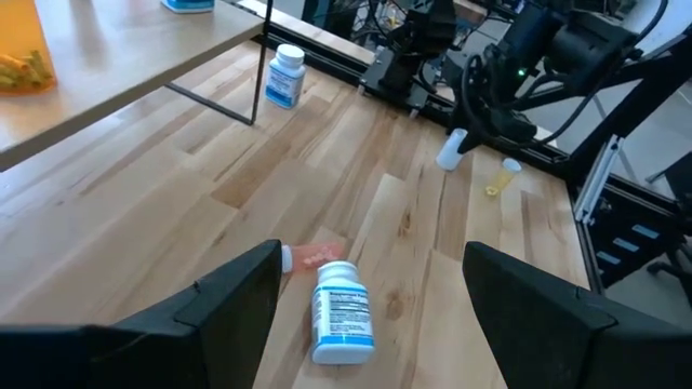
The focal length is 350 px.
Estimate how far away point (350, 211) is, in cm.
43.8
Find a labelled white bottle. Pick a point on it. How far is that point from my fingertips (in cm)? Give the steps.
Where the fingertips would meet: pixel (380, 258), depth ≈ 11.0 cm
Labelled white bottle: pixel (448, 160), depth ≈ 55.0 cm
Ahead = object depth - fingertip depth = 55.0 - 11.0 = 44.0 cm
Right of the fingertips ≈ 14.7 cm
Down from the fingertips ≈ -7.7 cm
Total distance = sqrt(ahead^2 + right^2 + down^2) = sqrt(44.0^2 + 14.7^2 + (-7.7)^2) = 47.0 cm
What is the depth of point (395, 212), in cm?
46.0
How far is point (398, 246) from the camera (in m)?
0.420
